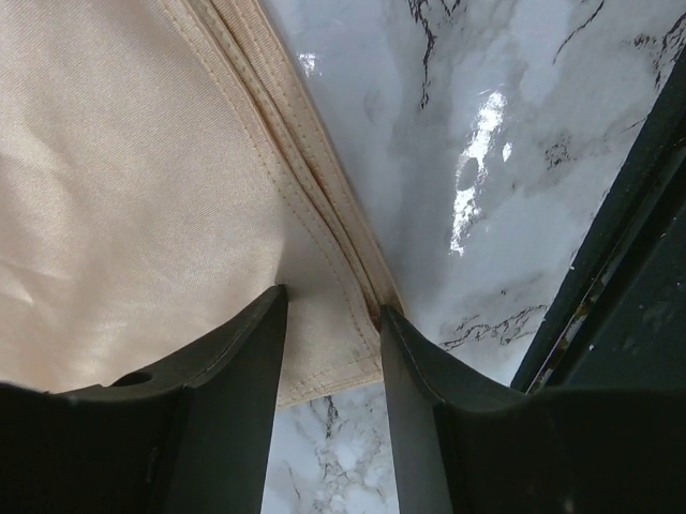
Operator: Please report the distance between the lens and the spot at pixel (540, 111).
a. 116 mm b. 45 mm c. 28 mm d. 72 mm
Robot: a
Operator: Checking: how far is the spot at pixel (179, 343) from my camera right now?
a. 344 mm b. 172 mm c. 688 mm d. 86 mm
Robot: b
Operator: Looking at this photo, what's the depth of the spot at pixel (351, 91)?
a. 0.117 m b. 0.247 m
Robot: a
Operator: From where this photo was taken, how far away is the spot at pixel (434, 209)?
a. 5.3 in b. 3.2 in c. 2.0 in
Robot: a
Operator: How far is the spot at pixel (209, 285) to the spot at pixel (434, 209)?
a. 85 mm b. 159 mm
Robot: a
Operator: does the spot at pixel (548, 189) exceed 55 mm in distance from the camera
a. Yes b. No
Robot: a
